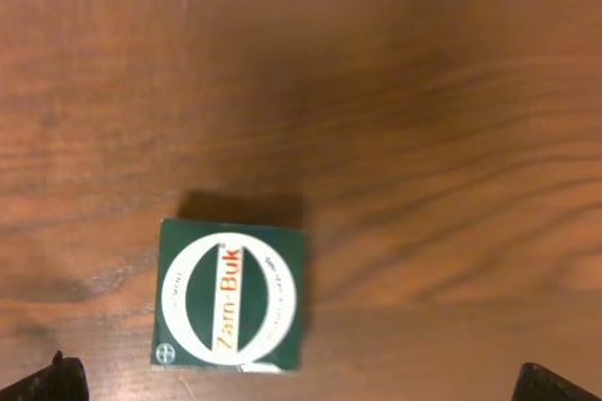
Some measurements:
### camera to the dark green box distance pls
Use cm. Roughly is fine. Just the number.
18

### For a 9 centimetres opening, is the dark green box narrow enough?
Yes

